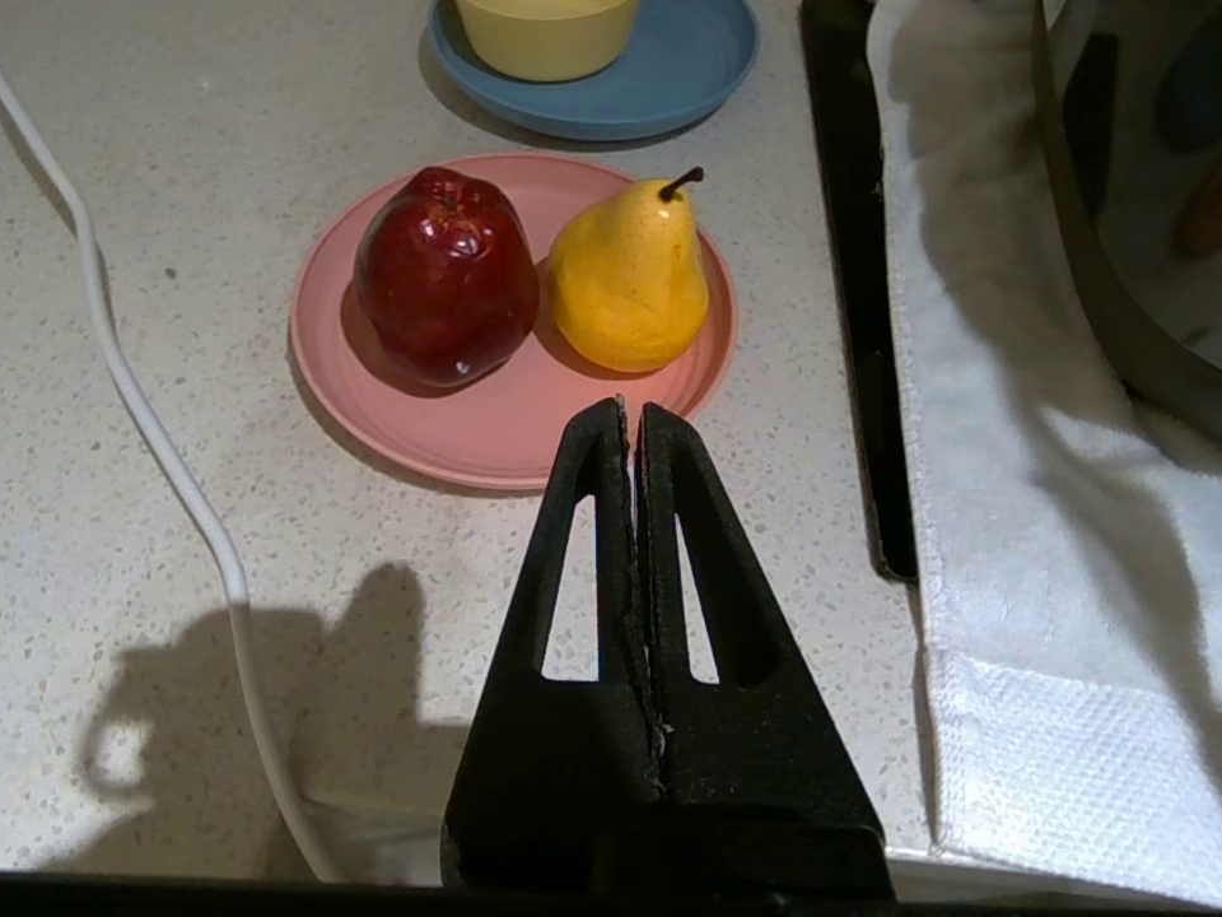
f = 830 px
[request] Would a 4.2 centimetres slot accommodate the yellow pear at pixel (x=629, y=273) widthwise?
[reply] no
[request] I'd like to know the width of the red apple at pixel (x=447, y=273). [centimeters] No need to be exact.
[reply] 7
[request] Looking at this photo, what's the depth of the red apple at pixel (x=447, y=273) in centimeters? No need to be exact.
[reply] 31
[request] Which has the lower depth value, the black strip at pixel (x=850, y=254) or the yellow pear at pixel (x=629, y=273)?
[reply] yellow pear
